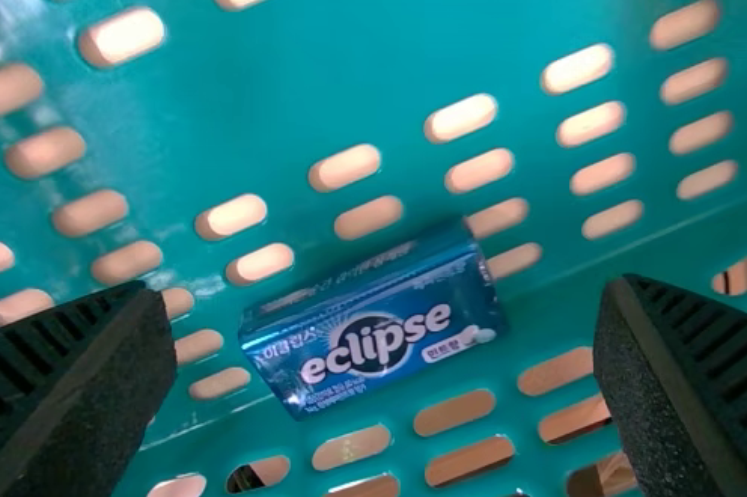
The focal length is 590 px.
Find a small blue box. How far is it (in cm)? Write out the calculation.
Position in the image: (416, 304)
Edges: (258, 371), (488, 273)
Apparent size = √((488 − 258)² + (371 − 273)²) = 250 px
True size ≈ 7.6 cm
Distance from the camera = focal length × true size / apparent size = 590 × 7.6 / 250 = 17.9 cm
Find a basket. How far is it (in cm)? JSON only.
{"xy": [216, 95], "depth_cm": 16.1}
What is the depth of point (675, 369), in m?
0.09
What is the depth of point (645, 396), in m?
0.09
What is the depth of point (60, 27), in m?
0.15
